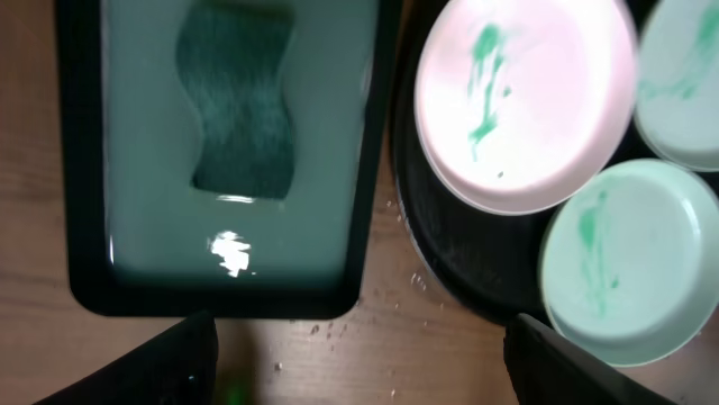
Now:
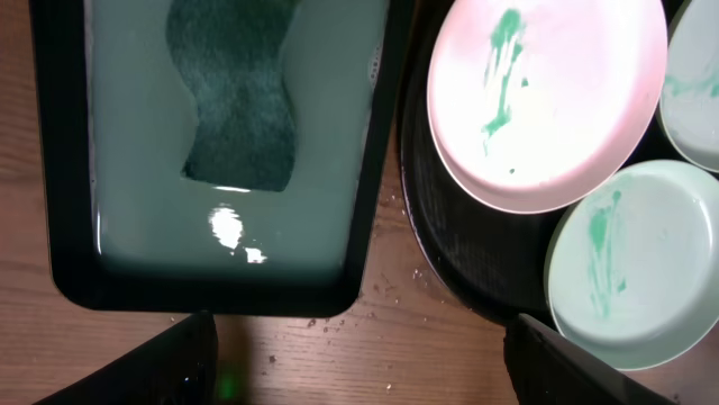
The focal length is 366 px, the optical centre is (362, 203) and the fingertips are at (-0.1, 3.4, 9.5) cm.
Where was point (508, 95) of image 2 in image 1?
[492, 103]
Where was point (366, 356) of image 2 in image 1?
[369, 361]
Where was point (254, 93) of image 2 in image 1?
[255, 109]
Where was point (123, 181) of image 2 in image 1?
[134, 195]
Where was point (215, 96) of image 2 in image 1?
[219, 112]
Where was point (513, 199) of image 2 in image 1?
[502, 201]
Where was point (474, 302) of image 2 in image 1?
[472, 303]
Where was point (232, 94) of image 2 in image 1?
[235, 110]
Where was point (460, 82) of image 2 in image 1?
[446, 93]
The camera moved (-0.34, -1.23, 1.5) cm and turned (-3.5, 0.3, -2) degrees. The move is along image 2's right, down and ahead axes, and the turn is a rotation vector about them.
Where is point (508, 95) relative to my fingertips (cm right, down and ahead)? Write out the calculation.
Same point in image 1: (492, 103)
Lens distortion: small
With the camera's turn undone = (492, 103) rotated by (3.5, -0.3, 2) degrees = (496, 83)
Parallax in x = 496 - 508 = -12 px
Pixels from centre = 496 - 362 = 134 px
Depth = (focal length * move right - pixels from centre * move ahead) / parallax = (366 * (-0.34) - 134 * 1.5) / (-12) = (-124.44 - 201) / (-12) = -325.44 / (-12) = 27.1 cm
Right of the camera = (x - centre x) * depth / focal length = (508 - 362) * 27.1 / 366 = 10.8 cm
Down from the camera = (y - centre y) * depth / focal length = (95 - 203) * 27.1 / 366 = -8.0 cm
Offset = (right, down, depth) - fingertips = (10.8, -8.0, 27.1) - (-0.1, 3.4, 9.5) = (10.9, -11.4, 17.6) cm
If I closed now, would that point be between the fingertips? no
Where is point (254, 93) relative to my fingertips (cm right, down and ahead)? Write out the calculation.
Same point in image 1: (255, 109)
Lens distortion: small
With the camera's turn undone = (255, 109) rotated by (3.5, -0.3, 2) degrees = (255, 81)
Parallax in y = 81 - 93 = -12 px
Pixels from centre = 81 - 203 = -122 px
Depth = (focal length * move down - pixels from centre * move ahead) / parallax = (366 * (-1.23) - (-122) * 1.5) / (-12) = (-450.18 - (-183)) / (-12) = -267.18 / (-12) = 22.3 cm
Right of the camera = (x - centre x) * depth / focal length = (254 - 362) * 22.3 / 366 = -6.6 cm
Down from the camera = (y - centre y) * depth / focal length = (93 - 203) * 22.3 / 366 = -6.7 cm
Offset = (right, down, depth) - fingertips = (-6.6, -6.7, 22.3) - (-0.1, 3.4, 9.5) = (-6.5, -10.1, 12.8) cm
If I closed now, would that point be between the fingertips? no
